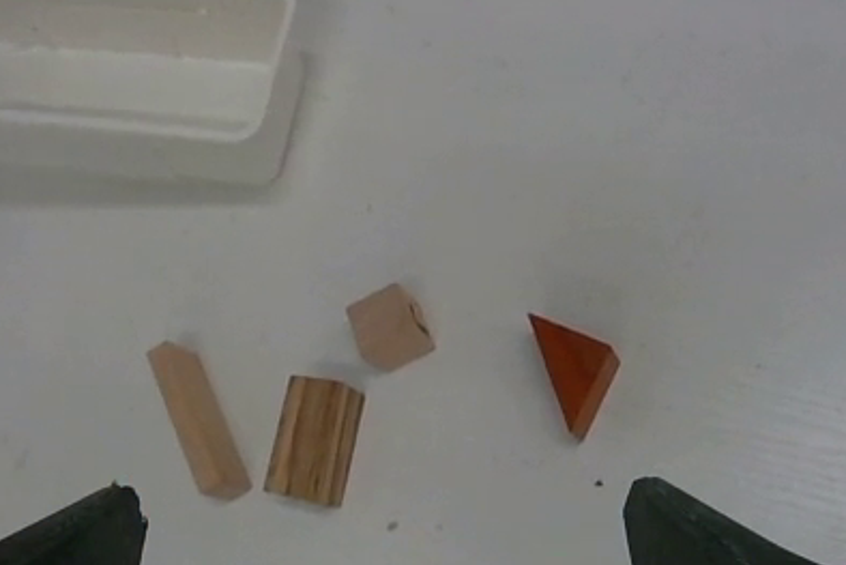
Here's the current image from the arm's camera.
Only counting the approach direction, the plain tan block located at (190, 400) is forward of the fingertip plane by 8 in.
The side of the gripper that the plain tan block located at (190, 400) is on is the left.
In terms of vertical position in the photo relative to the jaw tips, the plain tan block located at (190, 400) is further up.
